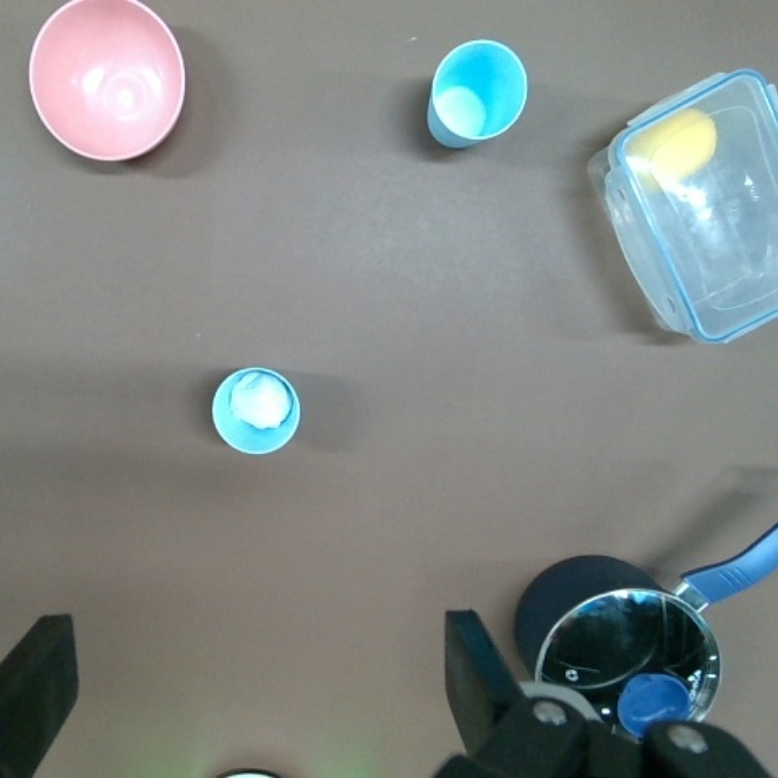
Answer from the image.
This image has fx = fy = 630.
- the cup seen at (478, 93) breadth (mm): 85
